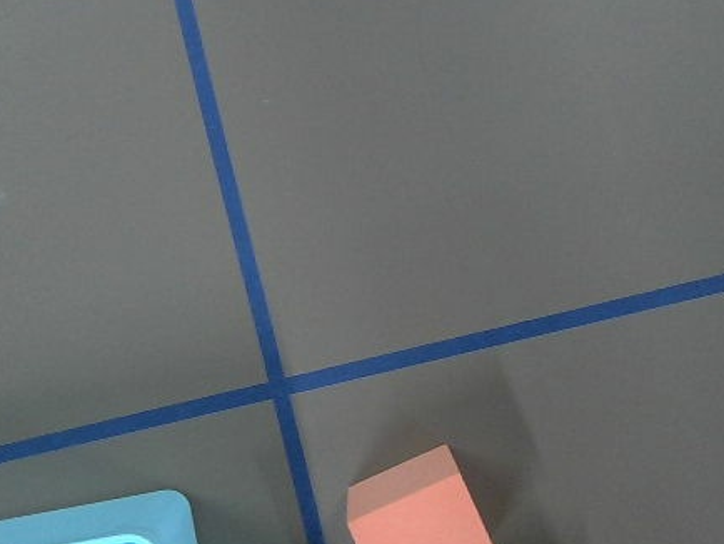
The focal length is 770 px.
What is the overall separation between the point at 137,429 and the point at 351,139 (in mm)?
205

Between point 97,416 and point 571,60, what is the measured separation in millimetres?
337

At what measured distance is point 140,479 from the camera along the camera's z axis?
442mm

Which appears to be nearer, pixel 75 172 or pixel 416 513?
pixel 416 513

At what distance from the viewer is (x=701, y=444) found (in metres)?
0.45

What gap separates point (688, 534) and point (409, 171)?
0.851 feet

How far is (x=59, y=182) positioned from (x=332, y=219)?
15.8 cm

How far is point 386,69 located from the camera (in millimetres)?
437

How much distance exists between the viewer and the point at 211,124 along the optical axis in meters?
0.44

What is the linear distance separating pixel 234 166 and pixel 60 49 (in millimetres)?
120

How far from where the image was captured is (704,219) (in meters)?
0.45

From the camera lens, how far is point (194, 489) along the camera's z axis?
44.3 cm

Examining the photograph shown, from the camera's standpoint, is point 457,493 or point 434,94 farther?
point 434,94

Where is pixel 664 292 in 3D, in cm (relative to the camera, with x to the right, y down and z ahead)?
(17.2, 1.2, 44.7)

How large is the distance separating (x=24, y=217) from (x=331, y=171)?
0.18m

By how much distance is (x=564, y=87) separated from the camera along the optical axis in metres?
0.44

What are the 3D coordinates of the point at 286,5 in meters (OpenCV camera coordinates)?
(-0.043, -0.152, 0.434)

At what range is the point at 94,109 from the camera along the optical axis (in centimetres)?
43.3

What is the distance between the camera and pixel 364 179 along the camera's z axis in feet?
1.44

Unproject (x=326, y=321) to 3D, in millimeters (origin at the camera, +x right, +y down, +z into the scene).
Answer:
(-21, 28, 442)

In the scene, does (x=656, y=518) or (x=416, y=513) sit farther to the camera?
(x=656, y=518)
